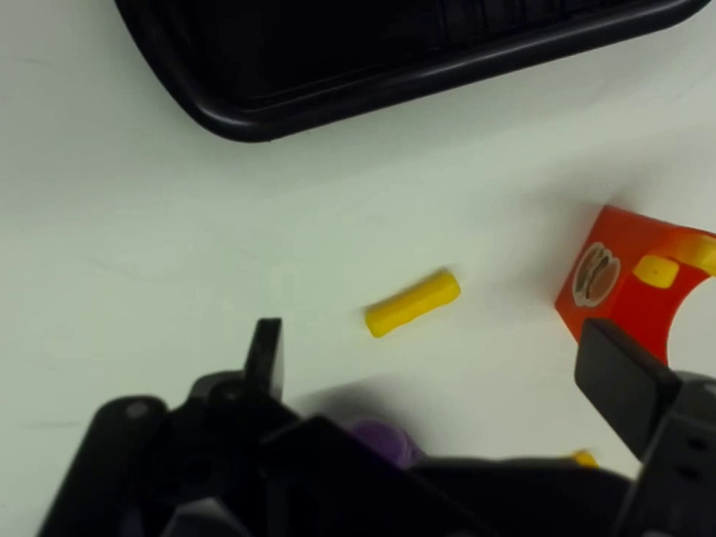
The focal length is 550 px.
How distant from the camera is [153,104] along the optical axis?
0.837 ft

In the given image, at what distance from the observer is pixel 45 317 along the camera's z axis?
0.29 meters

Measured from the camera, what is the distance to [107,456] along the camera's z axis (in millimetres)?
93

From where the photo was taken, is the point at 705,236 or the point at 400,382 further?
the point at 400,382

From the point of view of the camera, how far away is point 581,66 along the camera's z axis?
0.27 meters

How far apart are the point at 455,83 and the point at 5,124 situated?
21.2 cm

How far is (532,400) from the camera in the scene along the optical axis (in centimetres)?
33.7

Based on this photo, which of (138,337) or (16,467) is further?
(16,467)

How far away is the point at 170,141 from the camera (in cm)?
26.2

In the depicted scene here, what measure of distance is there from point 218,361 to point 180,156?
11.7 cm

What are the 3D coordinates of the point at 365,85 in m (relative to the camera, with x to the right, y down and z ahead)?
(0.003, -0.079, 0.237)

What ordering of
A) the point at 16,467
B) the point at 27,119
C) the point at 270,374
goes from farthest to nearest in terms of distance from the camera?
the point at 16,467
the point at 27,119
the point at 270,374

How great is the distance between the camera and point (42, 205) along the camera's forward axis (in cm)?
26.8

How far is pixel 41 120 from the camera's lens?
253 millimetres

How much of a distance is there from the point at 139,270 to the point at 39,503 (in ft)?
0.59

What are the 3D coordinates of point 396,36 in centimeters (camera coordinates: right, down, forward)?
(1.7, -10.7, 25.4)

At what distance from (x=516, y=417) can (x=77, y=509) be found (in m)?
0.30

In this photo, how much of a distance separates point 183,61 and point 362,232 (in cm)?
11.9

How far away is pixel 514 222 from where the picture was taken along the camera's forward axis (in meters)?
0.29

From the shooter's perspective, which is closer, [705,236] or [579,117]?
[705,236]

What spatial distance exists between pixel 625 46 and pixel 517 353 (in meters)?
0.17

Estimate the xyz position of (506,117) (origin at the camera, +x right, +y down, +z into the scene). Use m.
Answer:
(0.072, -0.074, 0.273)

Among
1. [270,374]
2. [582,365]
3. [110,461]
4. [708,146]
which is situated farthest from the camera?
[708,146]
